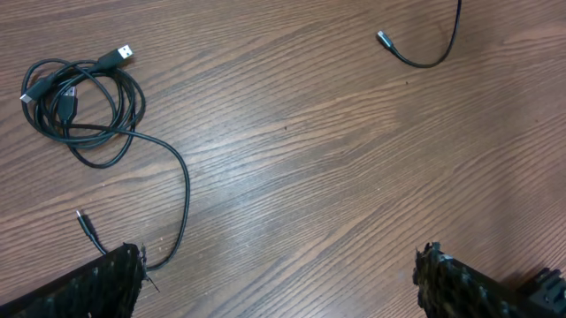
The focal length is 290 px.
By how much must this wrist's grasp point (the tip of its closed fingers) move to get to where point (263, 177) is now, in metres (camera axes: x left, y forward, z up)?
(0.024, 0.270, 0.010)

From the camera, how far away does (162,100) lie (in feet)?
1.149

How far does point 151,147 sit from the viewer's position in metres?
0.338

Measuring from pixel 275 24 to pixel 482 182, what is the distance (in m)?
0.402

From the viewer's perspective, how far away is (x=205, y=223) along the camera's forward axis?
33.8 cm

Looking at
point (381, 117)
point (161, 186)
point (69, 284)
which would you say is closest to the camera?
point (69, 284)

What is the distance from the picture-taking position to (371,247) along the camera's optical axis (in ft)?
1.263

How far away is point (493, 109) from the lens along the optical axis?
1.598 feet

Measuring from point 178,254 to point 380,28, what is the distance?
43.9 centimetres

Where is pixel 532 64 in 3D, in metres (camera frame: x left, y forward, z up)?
(-0.466, 0.533, 0.179)

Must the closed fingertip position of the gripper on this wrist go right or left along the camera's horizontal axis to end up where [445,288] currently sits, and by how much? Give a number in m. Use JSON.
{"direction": "right", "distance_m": 0.047}

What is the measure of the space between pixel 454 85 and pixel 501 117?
10.6cm

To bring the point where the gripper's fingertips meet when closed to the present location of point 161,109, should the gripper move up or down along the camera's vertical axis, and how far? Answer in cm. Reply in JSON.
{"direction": "up", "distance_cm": 9.4}

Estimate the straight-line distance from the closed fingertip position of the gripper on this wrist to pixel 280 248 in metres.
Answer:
0.270

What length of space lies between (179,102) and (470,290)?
349mm

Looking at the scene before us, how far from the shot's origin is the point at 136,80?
34.7 centimetres

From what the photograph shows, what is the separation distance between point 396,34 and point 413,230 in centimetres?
30.9

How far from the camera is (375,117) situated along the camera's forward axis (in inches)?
16.68

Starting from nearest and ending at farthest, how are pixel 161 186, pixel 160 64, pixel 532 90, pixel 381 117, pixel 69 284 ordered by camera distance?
pixel 69 284 < pixel 161 186 < pixel 160 64 < pixel 381 117 < pixel 532 90

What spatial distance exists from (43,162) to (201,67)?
0.674 feet

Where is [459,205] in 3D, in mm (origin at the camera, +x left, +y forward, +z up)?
(-266, 434, -70)

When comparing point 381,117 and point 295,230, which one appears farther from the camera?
point 381,117

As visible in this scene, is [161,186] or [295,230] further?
[295,230]

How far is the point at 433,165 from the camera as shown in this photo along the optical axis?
0.434m

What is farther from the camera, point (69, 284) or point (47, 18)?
point (47, 18)

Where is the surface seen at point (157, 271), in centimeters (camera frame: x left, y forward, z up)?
(14.0, 31.6, -12.4)

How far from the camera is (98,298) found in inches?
2.97
